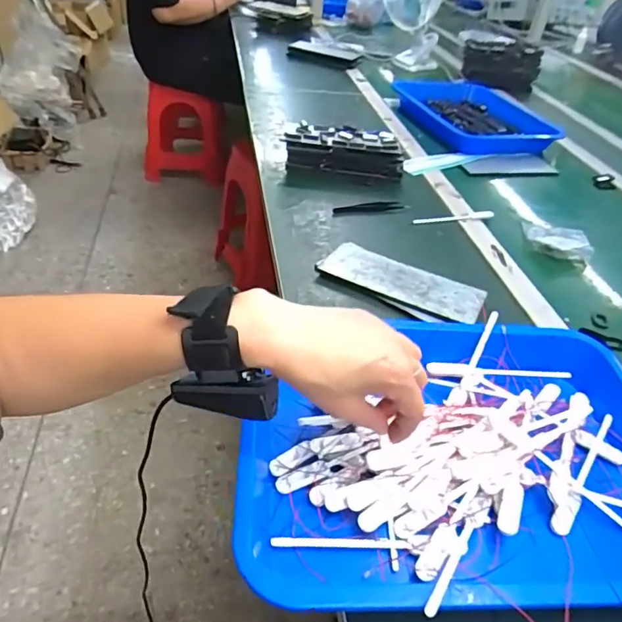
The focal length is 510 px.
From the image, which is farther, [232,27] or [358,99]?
[232,27]

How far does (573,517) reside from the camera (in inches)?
15.80

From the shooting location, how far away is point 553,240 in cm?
75.3

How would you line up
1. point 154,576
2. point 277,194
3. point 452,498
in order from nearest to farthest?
point 452,498 < point 277,194 < point 154,576

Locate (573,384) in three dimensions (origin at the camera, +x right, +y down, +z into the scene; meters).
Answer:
(0.264, 0.075, 0.510)

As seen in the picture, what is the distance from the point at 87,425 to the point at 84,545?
0.998ft

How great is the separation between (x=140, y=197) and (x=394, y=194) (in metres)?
1.64

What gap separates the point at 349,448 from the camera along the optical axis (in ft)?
1.37

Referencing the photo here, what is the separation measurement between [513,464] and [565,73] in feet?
5.96

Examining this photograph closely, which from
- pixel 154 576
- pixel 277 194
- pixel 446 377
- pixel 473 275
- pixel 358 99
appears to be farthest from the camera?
pixel 358 99

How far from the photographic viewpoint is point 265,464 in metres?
0.42

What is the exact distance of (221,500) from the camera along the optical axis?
3.767 feet

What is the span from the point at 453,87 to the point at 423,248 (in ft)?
2.40

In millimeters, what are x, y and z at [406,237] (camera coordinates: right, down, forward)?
(140, -108, 747)

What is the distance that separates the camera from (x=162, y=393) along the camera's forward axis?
1.35m

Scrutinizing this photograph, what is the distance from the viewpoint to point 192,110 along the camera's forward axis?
211.7cm

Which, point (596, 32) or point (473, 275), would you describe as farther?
point (596, 32)

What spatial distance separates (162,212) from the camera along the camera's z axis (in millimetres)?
2178

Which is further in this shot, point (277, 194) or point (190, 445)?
point (190, 445)

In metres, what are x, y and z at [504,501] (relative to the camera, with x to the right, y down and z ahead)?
(0.149, 0.147, 0.390)

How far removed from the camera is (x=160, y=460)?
122.7 cm

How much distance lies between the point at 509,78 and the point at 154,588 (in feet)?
4.86

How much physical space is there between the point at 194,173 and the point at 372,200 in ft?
5.82
